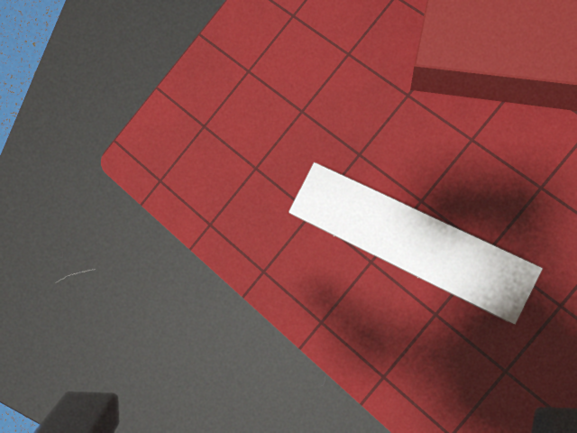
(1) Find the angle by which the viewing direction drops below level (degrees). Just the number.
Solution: 77
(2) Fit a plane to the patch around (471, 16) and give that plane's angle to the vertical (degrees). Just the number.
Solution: 90
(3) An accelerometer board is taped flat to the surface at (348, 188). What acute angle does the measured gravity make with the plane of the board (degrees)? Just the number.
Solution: 90
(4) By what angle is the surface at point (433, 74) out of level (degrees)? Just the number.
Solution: 90
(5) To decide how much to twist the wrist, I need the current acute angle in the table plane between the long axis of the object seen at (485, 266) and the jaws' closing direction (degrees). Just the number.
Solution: 25
